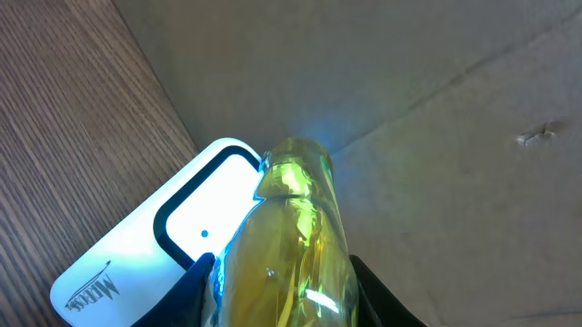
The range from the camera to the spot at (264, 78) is 23.6 centimeters.
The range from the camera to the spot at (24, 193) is 17.7 centimeters.
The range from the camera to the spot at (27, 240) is 16.9 centimeters.
